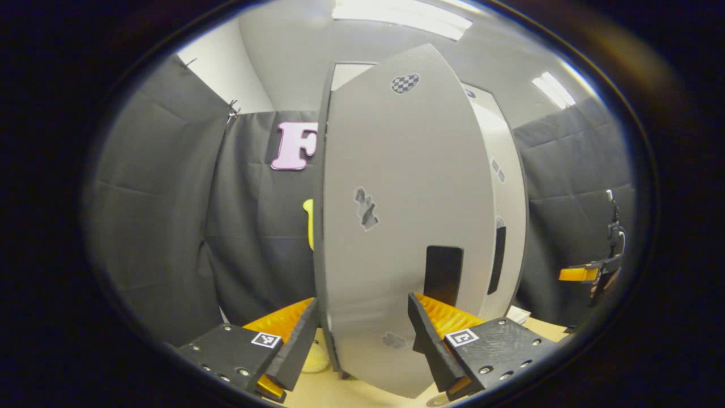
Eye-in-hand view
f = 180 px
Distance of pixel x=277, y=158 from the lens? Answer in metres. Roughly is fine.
0.85 metres
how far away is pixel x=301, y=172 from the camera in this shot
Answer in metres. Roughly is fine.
0.88 metres
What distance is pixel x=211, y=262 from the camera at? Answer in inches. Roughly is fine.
24 inches
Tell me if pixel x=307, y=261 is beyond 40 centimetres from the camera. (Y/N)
Y
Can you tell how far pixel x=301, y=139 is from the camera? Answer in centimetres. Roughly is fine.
90 centimetres
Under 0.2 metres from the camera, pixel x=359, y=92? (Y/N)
N
